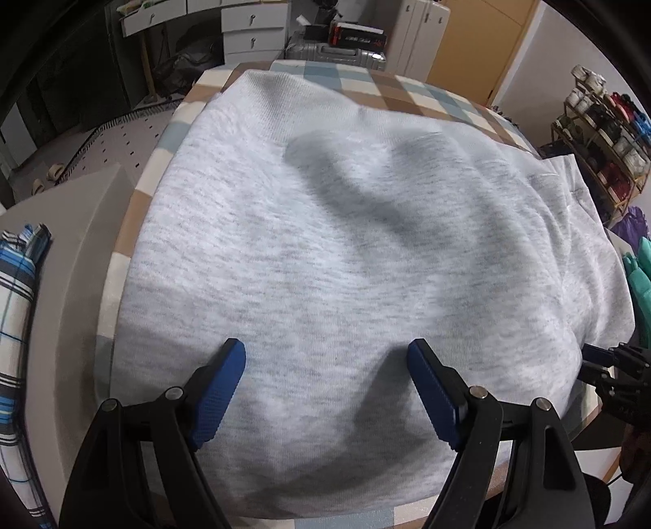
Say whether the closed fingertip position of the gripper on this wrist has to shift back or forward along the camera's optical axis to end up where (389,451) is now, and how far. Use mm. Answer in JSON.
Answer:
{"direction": "back", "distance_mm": 34}

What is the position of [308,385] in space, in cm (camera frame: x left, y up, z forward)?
(0.7, -4.9, 10.7)

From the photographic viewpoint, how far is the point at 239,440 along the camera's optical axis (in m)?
0.091

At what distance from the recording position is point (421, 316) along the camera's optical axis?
5.00 inches

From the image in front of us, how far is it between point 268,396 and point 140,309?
2.84 inches

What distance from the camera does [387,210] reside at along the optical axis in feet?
0.490

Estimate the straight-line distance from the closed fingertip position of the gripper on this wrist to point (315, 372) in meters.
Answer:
0.023

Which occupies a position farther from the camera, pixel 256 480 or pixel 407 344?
pixel 407 344

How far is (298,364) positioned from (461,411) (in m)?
0.073

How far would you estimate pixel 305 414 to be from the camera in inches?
4.02

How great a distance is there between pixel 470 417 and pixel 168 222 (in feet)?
0.507

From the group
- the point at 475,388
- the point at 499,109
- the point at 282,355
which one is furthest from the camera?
the point at 499,109

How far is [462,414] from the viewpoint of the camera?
2.52 inches

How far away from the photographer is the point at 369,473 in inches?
3.62

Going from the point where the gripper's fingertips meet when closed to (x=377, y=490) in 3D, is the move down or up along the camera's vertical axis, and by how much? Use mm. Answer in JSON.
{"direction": "down", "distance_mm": 70}

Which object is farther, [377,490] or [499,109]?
[499,109]

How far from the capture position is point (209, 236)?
0.122 meters

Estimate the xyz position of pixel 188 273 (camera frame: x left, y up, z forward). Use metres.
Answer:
(0.066, 0.002, 0.109)

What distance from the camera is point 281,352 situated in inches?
4.40

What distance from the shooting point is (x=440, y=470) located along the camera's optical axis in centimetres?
9.1

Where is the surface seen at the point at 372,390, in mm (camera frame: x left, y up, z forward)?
(-23, -53, 109)

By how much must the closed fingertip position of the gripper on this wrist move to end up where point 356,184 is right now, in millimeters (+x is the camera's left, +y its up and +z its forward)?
(-22, 95, 26)

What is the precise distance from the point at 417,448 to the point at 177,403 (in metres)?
0.108

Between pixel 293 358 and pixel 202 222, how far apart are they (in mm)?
85

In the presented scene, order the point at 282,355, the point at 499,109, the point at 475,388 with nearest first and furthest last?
the point at 475,388 < the point at 282,355 < the point at 499,109

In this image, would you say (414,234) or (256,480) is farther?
(414,234)
